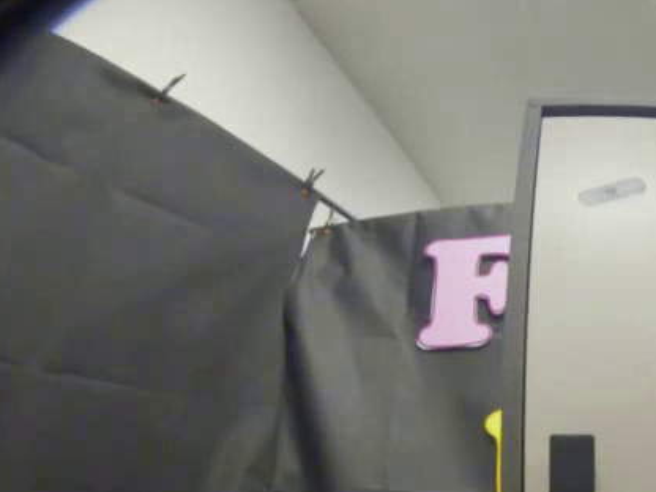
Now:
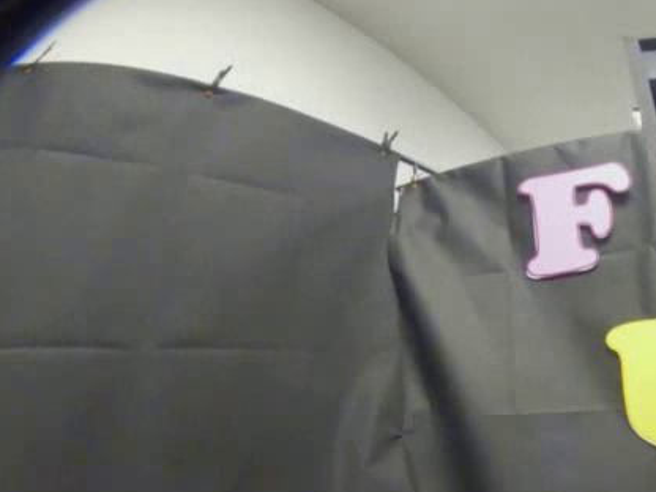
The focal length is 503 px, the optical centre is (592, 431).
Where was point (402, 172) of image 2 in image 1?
[319, 214]
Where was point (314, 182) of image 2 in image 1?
[229, 215]
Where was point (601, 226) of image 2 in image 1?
[498, 301]
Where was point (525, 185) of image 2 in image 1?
[432, 247]
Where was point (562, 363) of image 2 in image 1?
[437, 442]
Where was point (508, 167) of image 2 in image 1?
[420, 226]
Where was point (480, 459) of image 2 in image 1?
out of view
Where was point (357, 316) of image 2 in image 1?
[242, 363]
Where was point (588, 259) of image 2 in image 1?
[480, 335]
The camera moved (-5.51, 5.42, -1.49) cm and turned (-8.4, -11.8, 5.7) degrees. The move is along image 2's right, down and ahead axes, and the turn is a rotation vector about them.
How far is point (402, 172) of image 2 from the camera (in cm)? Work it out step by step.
Same point in image 1: (319, 214)
Lens distortion: too large to triangulate
Estimated depth ≈ 124.6 cm
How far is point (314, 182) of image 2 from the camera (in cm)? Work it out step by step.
Same point in image 1: (229, 215)
Lens distortion: too large to triangulate
Estimated depth ≈ 90.8 cm
